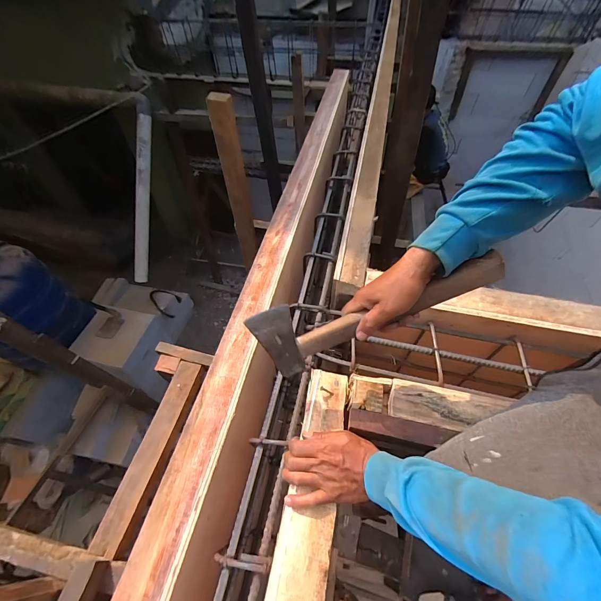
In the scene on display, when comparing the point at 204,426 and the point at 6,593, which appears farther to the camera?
the point at 6,593

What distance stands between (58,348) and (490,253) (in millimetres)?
2403

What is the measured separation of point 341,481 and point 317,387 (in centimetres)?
14.1

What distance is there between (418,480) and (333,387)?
0.629ft

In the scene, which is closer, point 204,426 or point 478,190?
point 478,190

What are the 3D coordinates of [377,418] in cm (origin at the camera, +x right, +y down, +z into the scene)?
(11.8, 18.0, 46.9)

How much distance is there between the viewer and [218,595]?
1.289 feet

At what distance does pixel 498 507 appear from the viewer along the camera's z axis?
26.8 centimetres

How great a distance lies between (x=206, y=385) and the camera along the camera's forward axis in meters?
0.51

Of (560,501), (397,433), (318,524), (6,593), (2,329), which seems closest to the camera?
(560,501)

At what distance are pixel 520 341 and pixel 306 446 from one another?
1.586ft

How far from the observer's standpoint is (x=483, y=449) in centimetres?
37.8

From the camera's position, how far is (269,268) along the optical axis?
2.186 feet

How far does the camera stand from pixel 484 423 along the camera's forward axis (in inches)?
16.34

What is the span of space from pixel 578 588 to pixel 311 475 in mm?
275

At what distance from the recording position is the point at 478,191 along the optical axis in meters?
0.35

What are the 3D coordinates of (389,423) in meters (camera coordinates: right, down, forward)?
(0.135, 0.187, 0.464)

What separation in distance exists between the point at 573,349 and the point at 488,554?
523 mm

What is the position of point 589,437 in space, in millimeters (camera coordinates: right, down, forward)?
(332, 157, 351)

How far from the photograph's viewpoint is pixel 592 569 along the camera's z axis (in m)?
0.20

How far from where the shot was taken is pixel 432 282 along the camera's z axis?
0.40m

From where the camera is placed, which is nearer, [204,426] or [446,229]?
[446,229]

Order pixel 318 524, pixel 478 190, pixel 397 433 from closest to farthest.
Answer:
pixel 478 190, pixel 318 524, pixel 397 433
